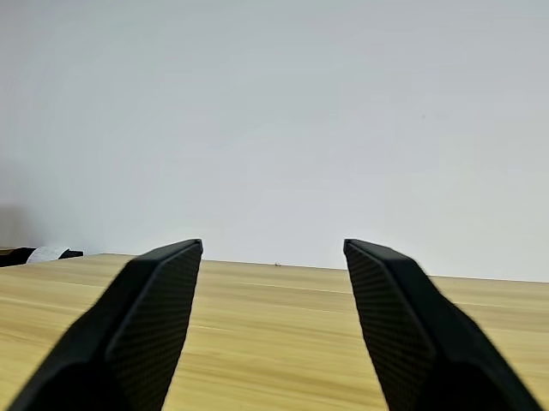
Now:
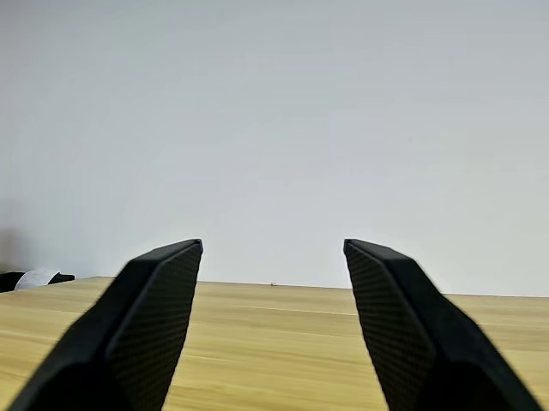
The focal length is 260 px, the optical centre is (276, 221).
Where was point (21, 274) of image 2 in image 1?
[32, 250]
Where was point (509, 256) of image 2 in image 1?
[515, 241]
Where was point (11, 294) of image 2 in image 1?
[20, 267]
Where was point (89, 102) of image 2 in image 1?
[94, 78]
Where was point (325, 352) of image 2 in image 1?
[323, 326]
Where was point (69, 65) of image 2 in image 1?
[74, 40]
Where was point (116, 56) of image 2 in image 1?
[120, 30]
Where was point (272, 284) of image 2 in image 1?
[276, 264]
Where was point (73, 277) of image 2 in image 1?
[81, 254]
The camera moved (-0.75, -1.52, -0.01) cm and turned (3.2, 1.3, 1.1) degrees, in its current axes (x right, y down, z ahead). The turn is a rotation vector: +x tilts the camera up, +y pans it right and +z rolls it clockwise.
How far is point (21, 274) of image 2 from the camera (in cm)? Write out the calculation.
Match in image 1: (32, 250)
Lens distortion: small
Corrected for the turn = (32, 250) rotated by (-3.2, -1.3, -1.1) degrees = (19, 271)
Disparity in y = 271 - 274 = -3 px, too small to triangulate
Estimated depth ≈ 102.3 cm
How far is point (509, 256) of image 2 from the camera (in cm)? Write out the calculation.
Match in image 1: (515, 241)
Lens distortion: small
Corrected for the turn = (515, 241) rotated by (-3.2, -1.3, -1.1) degrees = (506, 251)
Disparity in y = 251 - 256 = -5 px, too small to triangulate
Estimated depth ≈ 67.9 cm
